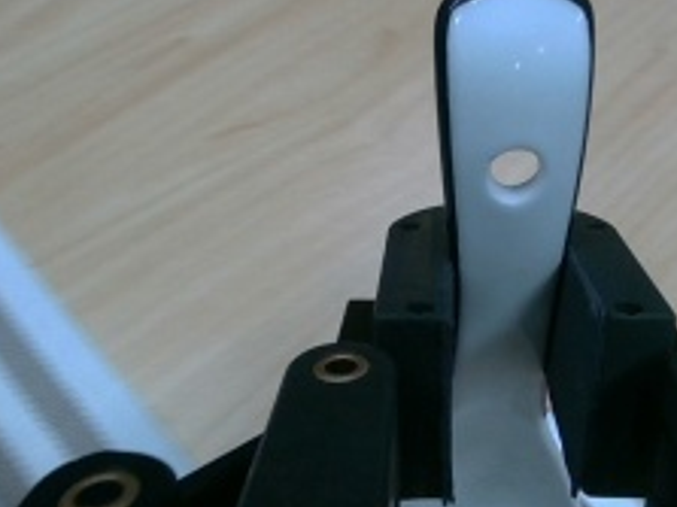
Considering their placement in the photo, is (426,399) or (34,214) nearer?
(426,399)

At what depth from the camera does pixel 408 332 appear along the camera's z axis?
0.255ft

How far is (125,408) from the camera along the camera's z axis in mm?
230

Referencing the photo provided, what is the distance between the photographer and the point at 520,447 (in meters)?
0.096

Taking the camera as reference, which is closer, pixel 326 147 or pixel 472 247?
pixel 472 247

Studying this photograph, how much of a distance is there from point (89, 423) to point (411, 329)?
0.181 metres

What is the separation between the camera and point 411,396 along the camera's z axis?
0.080m

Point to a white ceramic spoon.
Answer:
[514, 165]

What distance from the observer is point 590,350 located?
0.253 feet

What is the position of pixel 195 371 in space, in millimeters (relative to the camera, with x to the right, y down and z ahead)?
(-47, 40, 235)

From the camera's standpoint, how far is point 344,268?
250 millimetres

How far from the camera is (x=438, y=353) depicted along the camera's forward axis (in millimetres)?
78

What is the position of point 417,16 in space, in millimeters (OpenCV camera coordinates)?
(39, -115, 315)

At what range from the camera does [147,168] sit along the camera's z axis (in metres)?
0.280

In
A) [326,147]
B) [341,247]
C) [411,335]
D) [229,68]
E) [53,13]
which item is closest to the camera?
[411,335]

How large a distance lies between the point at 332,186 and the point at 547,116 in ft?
0.627

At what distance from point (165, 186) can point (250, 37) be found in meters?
0.088
